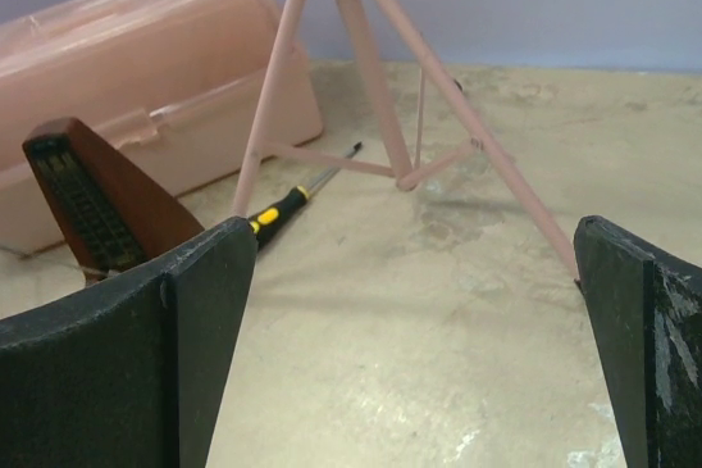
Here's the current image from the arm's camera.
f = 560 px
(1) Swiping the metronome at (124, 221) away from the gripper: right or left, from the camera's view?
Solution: left
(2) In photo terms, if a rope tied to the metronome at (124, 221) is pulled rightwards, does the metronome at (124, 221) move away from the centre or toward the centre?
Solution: toward the centre
